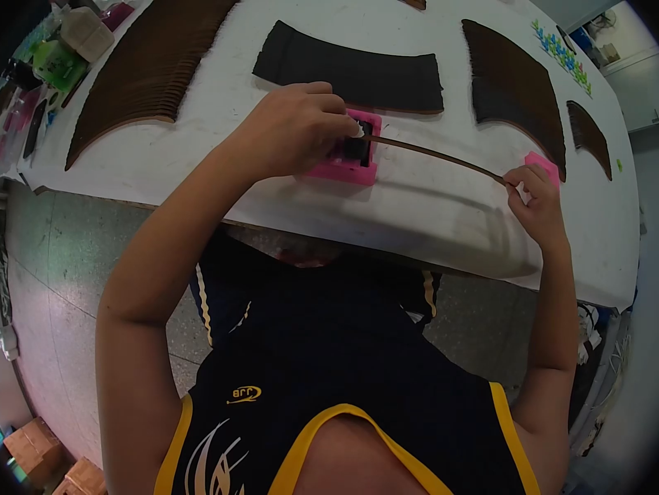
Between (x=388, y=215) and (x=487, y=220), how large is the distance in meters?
0.181

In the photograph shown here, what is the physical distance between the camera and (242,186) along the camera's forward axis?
9.40 inches

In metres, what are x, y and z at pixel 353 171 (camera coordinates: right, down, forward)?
(0.031, -0.095, 0.306)

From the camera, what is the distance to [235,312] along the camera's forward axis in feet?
1.540

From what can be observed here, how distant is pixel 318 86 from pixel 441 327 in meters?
1.174

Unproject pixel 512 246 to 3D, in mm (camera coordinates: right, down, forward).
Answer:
(326, -4, 363)

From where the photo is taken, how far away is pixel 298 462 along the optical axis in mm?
132

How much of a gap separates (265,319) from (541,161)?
25.31 inches

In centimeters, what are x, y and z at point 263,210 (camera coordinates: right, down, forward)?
(-9.9, -5.5, 37.0)

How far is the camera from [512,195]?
0.304m

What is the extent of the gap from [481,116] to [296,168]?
35.9cm

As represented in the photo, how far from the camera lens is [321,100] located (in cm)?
21.6

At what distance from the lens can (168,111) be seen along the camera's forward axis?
289 mm

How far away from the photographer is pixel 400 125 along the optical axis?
34.2 centimetres

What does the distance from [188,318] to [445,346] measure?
1.250 meters

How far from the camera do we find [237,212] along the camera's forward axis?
0.387 metres

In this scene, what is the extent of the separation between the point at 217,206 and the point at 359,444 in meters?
0.260

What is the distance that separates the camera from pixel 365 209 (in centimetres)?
33.6
